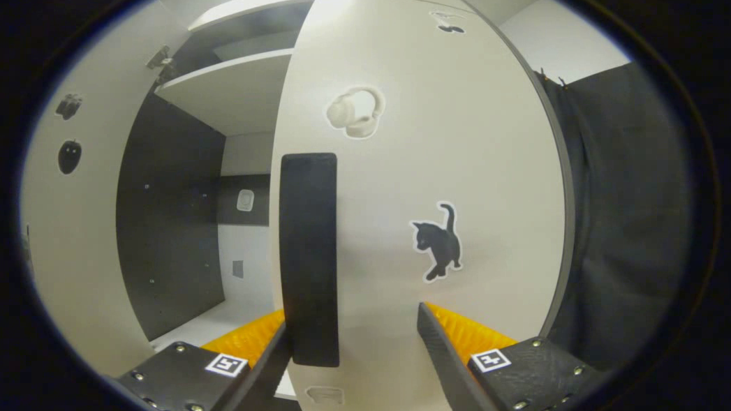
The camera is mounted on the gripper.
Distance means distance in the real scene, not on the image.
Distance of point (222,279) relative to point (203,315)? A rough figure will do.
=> 114 millimetres
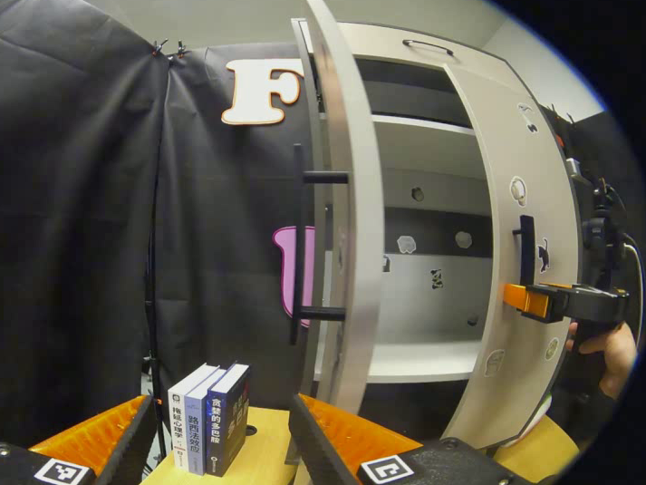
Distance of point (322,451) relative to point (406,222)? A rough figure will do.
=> 655 millimetres
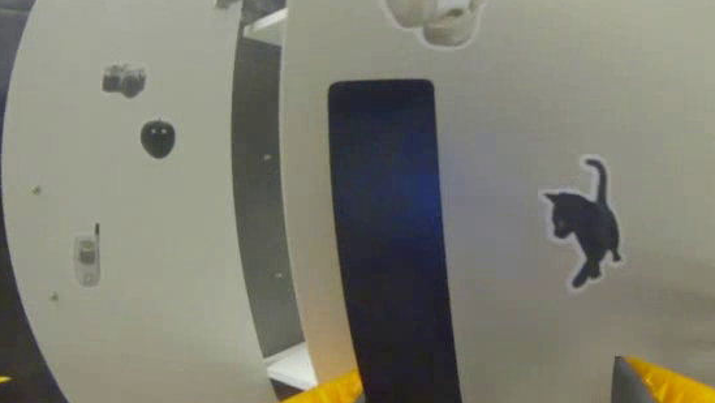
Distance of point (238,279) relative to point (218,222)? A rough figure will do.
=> 76 millimetres
